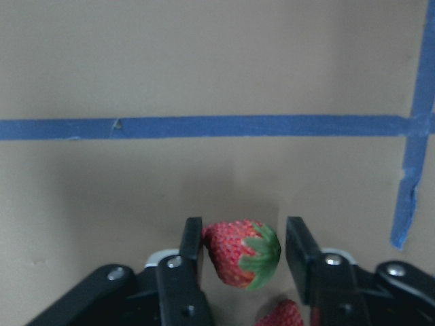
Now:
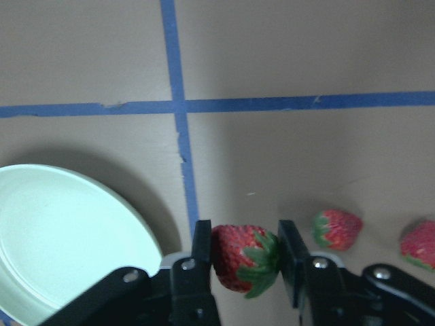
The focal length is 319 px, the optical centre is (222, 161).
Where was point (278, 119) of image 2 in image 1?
[63, 152]
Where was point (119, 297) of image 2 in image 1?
on the gripper
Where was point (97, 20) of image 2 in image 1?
out of view
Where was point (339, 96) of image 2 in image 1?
[147, 120]
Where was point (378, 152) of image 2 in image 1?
[214, 203]
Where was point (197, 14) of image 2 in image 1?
out of view
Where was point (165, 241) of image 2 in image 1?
out of view
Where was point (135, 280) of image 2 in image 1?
on the gripper
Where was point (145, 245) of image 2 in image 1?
out of view
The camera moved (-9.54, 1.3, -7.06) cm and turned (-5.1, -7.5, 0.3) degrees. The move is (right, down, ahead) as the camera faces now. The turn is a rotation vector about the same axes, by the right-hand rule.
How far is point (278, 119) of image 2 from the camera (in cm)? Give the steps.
In image 1: (63, 152)
Lens distortion: small
Corrected for the turn = (63, 152) rotated by (5.1, 7.5, -0.3) degrees = (111, 125)
Parallax in x = 111 − 278 = -167 px
Pixels from centre = 111 − 222 = -111 px
Depth = (focal length × move right − pixels from centre × move ahead) ÷ parallax = (319 × (-9.54) − (-111) × (-7.06)) ÷ (-167) = (-3043.26 − 783.66) ÷ (-167) = -3826.92 ÷ (-167) = 22.9 cm
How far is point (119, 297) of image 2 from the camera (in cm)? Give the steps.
In image 1: it moves with the camera, so can't triangulate
Estimated depth ≈ 9.4 cm
